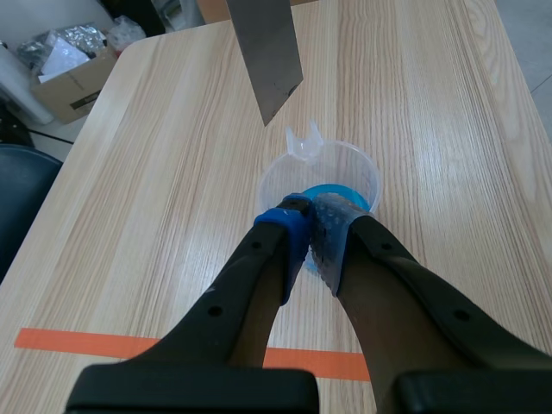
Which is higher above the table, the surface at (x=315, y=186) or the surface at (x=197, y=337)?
surface at (x=197, y=337)
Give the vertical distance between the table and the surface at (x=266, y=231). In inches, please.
8.1
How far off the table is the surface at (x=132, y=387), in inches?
9.6
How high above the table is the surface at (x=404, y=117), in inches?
0.0
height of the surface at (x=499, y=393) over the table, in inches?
9.2
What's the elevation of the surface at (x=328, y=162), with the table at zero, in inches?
2.6
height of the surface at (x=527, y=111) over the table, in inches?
0.0
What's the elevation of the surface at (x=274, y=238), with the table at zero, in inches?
8.1
